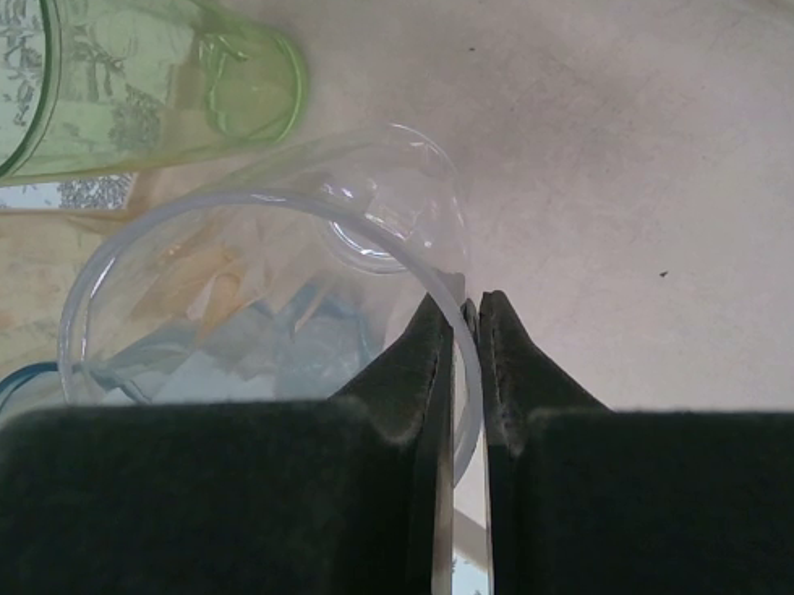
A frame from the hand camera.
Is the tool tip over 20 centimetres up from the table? no
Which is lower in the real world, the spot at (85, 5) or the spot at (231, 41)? the spot at (231, 41)
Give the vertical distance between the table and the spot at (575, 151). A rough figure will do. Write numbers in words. zero centimetres
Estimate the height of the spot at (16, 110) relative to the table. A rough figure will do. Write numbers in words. twelve centimetres
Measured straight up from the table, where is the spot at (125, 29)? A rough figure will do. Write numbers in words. eleven centimetres
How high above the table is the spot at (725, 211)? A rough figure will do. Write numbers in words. zero centimetres
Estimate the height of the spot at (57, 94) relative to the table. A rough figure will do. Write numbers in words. fourteen centimetres
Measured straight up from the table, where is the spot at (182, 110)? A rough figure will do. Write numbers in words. nine centimetres
